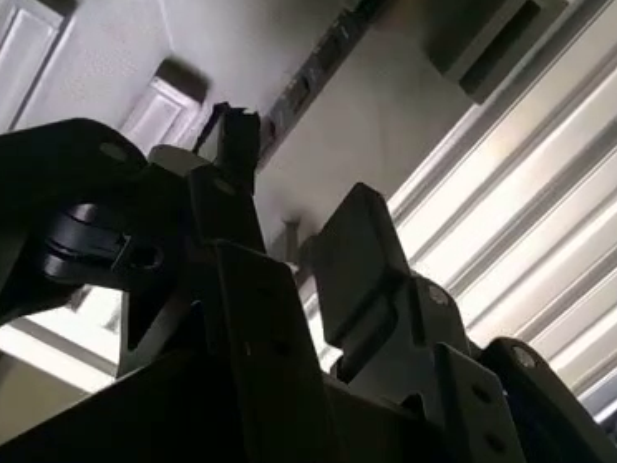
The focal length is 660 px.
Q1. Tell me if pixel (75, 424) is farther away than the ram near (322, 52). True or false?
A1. false

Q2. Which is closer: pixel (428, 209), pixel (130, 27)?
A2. pixel (130, 27)

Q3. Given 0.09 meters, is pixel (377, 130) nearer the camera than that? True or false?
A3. false

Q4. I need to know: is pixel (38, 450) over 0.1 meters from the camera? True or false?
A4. false

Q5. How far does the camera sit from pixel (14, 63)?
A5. 0.192 meters

